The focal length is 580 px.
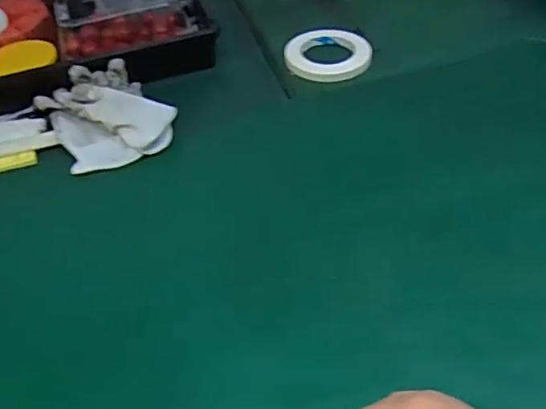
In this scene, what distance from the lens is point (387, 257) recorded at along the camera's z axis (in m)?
0.555

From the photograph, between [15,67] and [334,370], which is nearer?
[334,370]

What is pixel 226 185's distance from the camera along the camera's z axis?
627 mm

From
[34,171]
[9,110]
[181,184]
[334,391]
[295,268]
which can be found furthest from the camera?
[9,110]

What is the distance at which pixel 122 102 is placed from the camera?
724mm

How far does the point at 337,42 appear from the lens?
2.765 feet

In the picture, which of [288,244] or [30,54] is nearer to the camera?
[288,244]

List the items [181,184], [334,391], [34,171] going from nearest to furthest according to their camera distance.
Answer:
[334,391] < [181,184] < [34,171]

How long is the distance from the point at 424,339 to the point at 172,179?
320 millimetres

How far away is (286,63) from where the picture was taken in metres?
0.819

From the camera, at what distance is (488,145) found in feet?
1.836

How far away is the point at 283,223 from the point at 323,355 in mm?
138

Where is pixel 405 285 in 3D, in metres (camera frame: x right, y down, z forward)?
(0.123, 0.076, 0.541)

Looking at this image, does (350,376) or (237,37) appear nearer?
(350,376)

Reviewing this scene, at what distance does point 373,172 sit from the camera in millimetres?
590

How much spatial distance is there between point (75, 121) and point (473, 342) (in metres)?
0.537

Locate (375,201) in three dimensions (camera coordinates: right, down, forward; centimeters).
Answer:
(10.2, -0.3, 57.7)

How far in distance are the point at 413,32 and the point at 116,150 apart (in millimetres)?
448

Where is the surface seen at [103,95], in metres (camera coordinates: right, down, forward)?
(-0.216, -0.138, 0.740)

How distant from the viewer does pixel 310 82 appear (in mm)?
783

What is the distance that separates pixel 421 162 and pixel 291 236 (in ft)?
0.488

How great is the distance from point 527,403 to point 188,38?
2.017 ft

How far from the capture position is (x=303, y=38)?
2.808 ft
